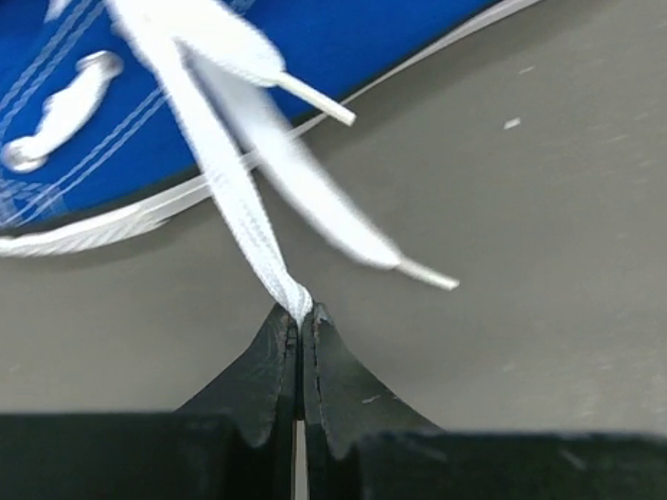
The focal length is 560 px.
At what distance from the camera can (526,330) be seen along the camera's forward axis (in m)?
0.162

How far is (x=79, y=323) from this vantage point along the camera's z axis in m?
0.196

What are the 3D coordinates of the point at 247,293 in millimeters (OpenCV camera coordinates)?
(-28, 14, 179)

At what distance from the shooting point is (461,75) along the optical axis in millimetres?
154

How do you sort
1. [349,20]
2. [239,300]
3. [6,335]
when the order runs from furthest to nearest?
1. [6,335]
2. [239,300]
3. [349,20]

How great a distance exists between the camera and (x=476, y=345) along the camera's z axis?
0.544 feet

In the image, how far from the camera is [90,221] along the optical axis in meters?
0.156

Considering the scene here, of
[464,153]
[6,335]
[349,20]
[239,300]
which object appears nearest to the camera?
[349,20]

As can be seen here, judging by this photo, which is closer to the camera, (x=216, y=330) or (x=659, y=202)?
(x=659, y=202)

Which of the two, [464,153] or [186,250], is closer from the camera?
[464,153]

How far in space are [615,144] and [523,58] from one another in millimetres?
33

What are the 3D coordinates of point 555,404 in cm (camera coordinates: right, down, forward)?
(6.3, 4.4, 16.4)

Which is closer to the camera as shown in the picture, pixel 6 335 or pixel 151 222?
pixel 151 222

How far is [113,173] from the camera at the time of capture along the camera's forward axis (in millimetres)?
149

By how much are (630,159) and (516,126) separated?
0.097 ft

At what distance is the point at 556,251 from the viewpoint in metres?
0.157

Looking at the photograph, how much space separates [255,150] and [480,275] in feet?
0.237

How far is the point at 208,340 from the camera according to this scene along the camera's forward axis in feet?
0.608

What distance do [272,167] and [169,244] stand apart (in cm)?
5.7

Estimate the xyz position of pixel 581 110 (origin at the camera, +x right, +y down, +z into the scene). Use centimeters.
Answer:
(6.4, -3.6, 15.0)

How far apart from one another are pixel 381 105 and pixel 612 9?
6.2cm

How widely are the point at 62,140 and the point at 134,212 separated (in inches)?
1.06

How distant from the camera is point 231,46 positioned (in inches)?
4.69
